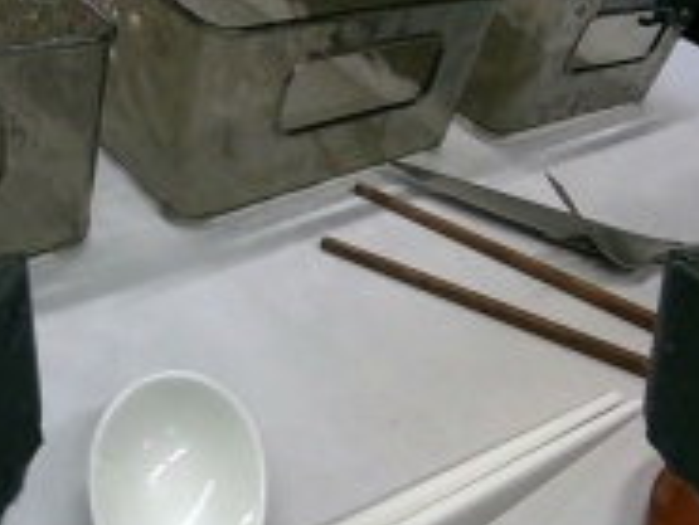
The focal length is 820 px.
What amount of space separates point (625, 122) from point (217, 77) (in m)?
0.282

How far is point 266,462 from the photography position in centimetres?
22.0

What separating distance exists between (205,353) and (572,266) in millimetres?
161

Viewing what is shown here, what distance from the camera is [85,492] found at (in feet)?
0.648

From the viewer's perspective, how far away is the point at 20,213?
236mm

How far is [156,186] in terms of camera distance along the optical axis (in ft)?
0.943

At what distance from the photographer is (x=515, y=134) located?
0.411 meters

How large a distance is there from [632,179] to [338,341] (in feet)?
0.694

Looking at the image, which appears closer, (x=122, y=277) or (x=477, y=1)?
(x=122, y=277)

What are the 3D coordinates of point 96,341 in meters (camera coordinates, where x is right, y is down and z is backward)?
(-0.074, 0.023, -0.235)

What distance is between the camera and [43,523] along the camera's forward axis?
0.188m

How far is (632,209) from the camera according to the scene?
383 mm

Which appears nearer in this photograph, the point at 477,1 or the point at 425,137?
the point at 477,1

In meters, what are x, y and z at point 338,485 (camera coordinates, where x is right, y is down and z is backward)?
(-0.004, 0.059, -0.221)

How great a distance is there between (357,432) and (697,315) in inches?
6.16

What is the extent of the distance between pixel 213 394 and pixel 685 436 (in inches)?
5.24

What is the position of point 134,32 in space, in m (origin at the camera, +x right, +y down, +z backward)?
(-0.072, -0.077, -0.266)

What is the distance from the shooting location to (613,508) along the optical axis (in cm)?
24.2

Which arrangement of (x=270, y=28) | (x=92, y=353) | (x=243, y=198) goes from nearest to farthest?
(x=92, y=353) → (x=270, y=28) → (x=243, y=198)

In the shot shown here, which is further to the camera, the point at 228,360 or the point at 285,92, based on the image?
the point at 285,92

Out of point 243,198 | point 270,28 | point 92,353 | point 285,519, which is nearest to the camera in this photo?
point 285,519

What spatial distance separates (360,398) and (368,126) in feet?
0.402

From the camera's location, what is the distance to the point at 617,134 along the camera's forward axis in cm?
44.5
